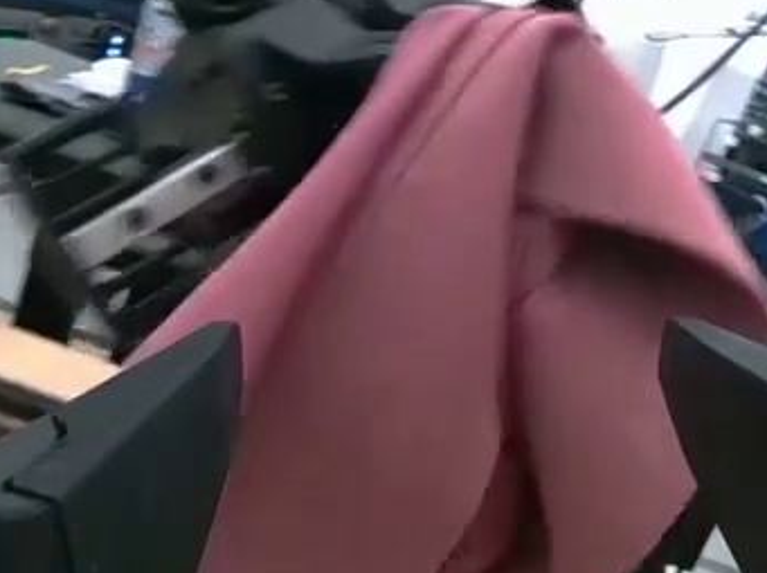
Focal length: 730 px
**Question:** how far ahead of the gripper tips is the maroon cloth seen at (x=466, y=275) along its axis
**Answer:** 0.8 inches

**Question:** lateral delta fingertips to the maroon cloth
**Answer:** 0.2 inches to the right

